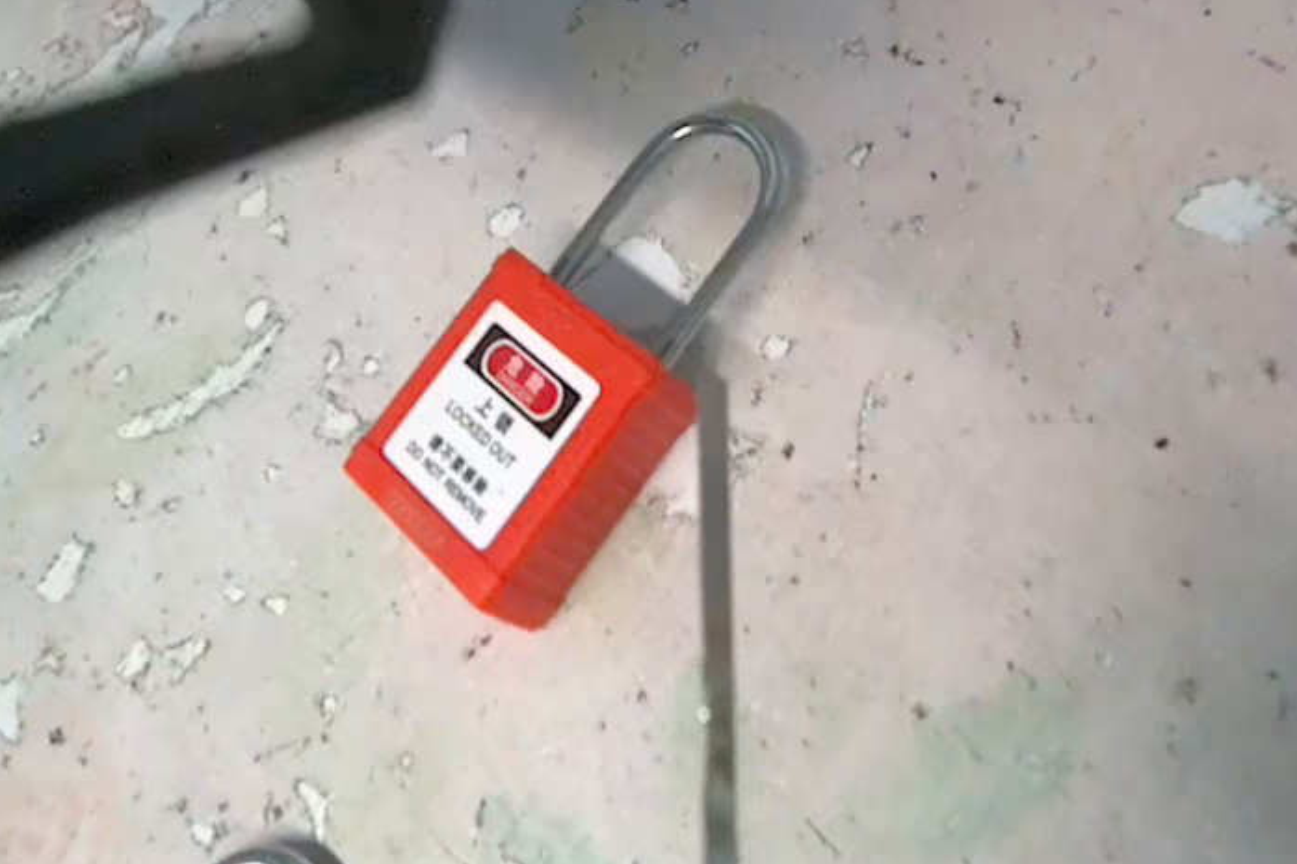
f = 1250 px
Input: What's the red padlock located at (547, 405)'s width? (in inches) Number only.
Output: 1.6
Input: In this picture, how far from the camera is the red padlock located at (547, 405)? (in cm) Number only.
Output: 20.1
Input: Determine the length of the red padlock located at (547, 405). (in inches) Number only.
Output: 3.6
